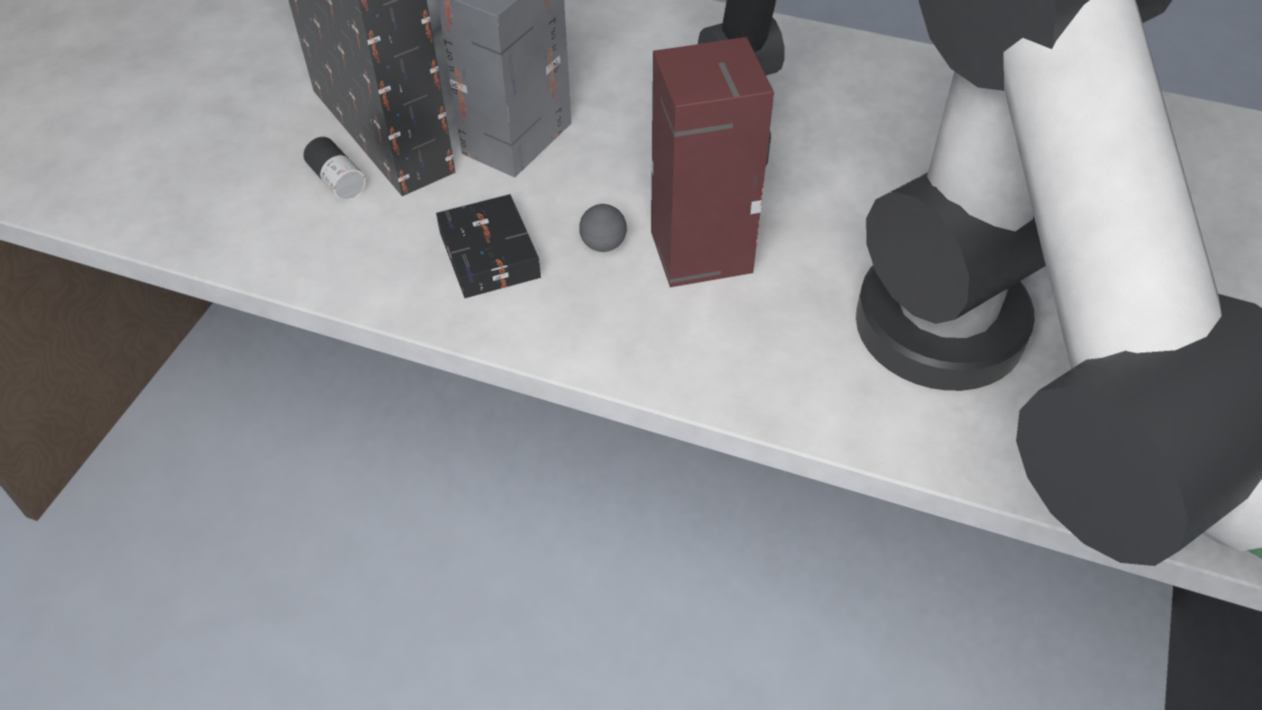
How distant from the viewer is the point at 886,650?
150.3cm

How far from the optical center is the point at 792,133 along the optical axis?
111.1 cm

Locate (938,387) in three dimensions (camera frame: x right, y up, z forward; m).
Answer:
(0.248, -0.026, 0.902)

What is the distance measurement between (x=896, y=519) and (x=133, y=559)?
109.6cm

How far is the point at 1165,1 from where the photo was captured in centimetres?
69.0

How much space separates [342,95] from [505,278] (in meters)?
0.264

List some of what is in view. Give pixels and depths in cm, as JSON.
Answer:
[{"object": "ball", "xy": [602, 227], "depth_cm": 97.7}, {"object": "box", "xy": [708, 159], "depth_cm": 87.5}]

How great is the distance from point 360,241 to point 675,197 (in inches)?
12.13

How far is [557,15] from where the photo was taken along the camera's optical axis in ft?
3.327

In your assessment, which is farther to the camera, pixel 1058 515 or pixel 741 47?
pixel 741 47

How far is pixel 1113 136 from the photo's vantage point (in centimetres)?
61.9

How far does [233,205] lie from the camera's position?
105.0cm

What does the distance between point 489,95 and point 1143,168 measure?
1.916ft

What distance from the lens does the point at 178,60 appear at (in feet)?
3.912

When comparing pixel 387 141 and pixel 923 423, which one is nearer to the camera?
pixel 923 423

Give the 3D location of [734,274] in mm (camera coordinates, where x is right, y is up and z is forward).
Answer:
(91, 71, 986)

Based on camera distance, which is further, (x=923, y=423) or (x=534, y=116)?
(x=534, y=116)

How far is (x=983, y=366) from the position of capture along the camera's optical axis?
883mm
